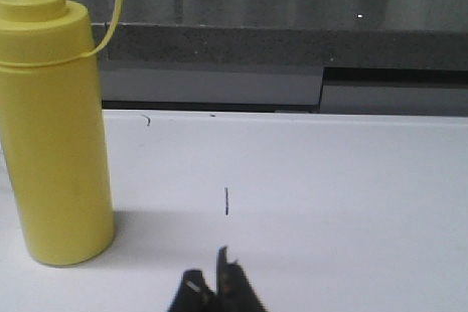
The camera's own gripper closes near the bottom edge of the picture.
1. distance from camera to the bottle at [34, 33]?
253 mm
2. In the wrist camera, up or down from the end effector centerline, how far is the bottle?
up: 47 mm
3. Which way, and how far, should the hand shift sideways to be centered on the bottle?
left: 91 mm
